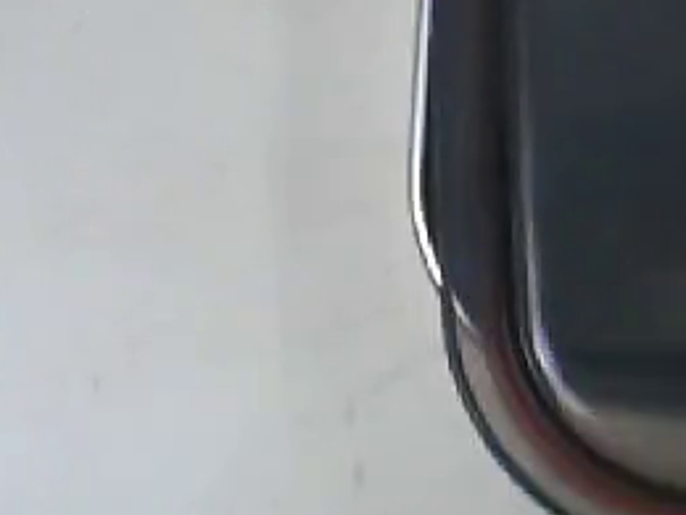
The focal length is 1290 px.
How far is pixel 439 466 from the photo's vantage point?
25.4cm

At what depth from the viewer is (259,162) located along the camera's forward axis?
268 millimetres

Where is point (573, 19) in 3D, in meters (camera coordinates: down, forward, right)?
(-0.048, 0.265, 0.047)

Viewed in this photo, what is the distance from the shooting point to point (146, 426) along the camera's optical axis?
0.857ft

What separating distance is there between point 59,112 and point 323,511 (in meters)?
0.099

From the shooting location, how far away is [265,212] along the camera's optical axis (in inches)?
10.47

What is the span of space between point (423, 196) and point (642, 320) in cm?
7.7

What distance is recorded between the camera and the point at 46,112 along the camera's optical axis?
0.899 feet

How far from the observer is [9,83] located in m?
0.276

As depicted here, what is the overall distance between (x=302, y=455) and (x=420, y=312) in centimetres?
3.7

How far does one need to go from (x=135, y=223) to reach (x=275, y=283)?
0.032 metres

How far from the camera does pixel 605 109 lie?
0.262 meters

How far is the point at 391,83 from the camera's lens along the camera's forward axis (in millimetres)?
268

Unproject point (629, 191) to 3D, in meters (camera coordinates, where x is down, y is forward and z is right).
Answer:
(-0.013, 0.258, 0.057)

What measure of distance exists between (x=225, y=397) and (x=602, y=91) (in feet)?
0.322

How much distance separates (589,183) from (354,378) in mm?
61

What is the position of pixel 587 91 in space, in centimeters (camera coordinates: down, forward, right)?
(-3.4, 26.3, 5.0)

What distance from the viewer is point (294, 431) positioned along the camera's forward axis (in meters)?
0.258
